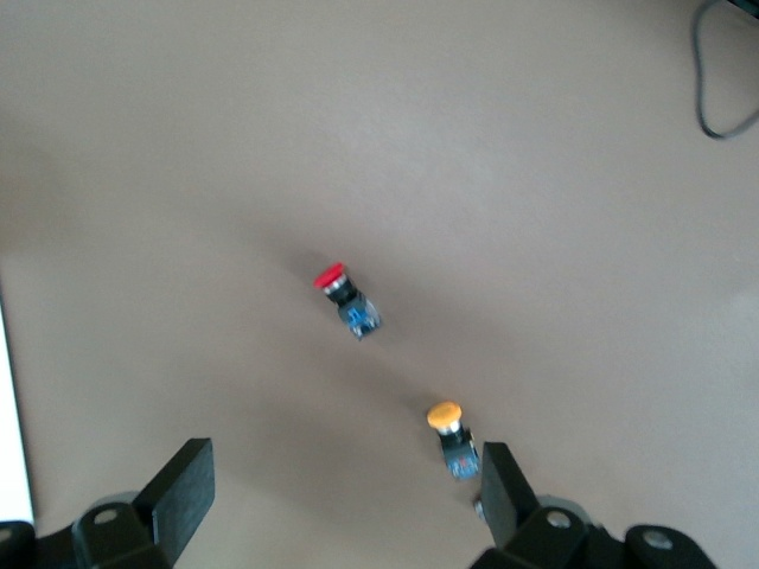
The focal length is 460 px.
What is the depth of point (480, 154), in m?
0.475
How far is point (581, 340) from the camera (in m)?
0.505
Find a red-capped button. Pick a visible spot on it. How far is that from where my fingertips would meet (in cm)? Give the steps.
Where the fingertips would meet: pixel (352, 453), depth ≈ 16.4 cm
Red-capped button: pixel (336, 272), depth ≈ 47.3 cm
Ahead = object depth - fingertip depth = 47.3 - 16.4 = 30.9 cm
Right of the fingertips ≈ -3.7 cm
Down from the fingertips ≈ -7.4 cm
Distance = sqrt(ahead^2 + right^2 + down^2) = sqrt(30.9^2 + (-3.7)^2 + (-7.4)^2) = 32.0 cm
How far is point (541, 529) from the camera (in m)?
0.102
